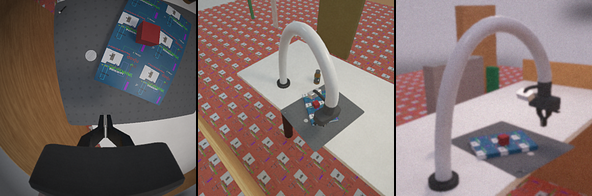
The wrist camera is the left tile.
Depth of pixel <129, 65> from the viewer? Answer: about 6.3in
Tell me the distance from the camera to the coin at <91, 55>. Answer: about 6.8in
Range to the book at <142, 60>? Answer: about 6.0in
